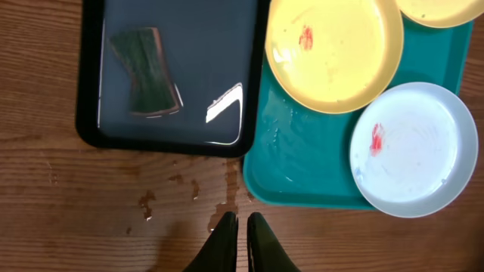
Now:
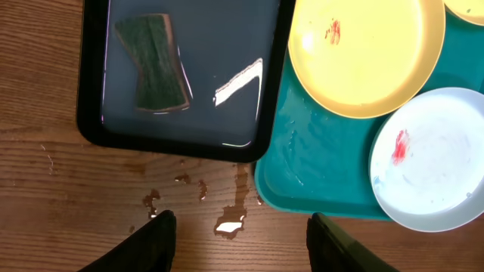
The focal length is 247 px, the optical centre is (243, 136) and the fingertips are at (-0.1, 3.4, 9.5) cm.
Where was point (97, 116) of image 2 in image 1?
[94, 121]
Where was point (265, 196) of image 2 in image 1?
[254, 192]
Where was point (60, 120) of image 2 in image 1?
[59, 128]
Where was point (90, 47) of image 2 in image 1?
[88, 59]
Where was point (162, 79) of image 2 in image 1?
[153, 85]
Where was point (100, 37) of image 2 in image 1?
[96, 50]
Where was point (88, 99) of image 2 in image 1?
[86, 106]
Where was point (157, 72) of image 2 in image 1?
[149, 78]
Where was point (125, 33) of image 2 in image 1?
[119, 45]
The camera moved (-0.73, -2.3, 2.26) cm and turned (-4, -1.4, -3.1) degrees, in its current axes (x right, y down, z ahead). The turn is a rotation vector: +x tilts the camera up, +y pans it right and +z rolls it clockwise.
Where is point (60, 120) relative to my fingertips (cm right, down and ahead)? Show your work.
Same point in image 1: (59, 128)
Lens distortion: small
Corrected for the turn = (59, 128) rotated by (4, 1.4, 3.1) degrees = (68, 101)
Disparity in y = 101 - 120 = -19 px
Pixels from centre = 101 - 136 = -35 px
Depth = (focal length * move down - pixels from centre * move ahead) / disparity = (247 * (-2.3) - (-35) * 2.26) / (-19) = (-568.1 - (-79.1)) / (-19) = -489 / (-19) = 25.7 cm
Right of the camera ≈ -19.3 cm
Down from the camera ≈ -1.7 cm
From the fingertips = (right, down, depth) - fingertips = (-19.3, -1.7, 25.7) - (-0.1, 3.4, 9.5) = (-19.2, -5.1, 16.2) cm
Would the fingertips close on that exact spot? no
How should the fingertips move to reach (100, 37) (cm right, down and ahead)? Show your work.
Same point in image 1: (96, 50)
Lens distortion: small
Corrected for the turn = (96, 50) rotated by (4, 1.4, 3.1) degrees = (105, 24)
Disparity in y = 24 - 37 = -13 px
Pixels from centre = 24 - 136 = -112 px
Depth = (focal length * move down - pixels from centre * move ahead) / disparity = (247 * (-2.3) - (-112) * 2.26) / (-13) = (-568.1 - (-253.12)) / (-13) = -314.98 / (-13) = 24.2 cm
Right of the camera ≈ -14.2 cm
Down from the camera ≈ -9.9 cm
From the fingertips = (right, down, depth) - fingertips = (-14.2, -9.9, 24.2) - (-0.1, 3.4, 9.5) = (-14.1, -13.3, 14.7) cm
Would the fingertips close on that exact spot? no
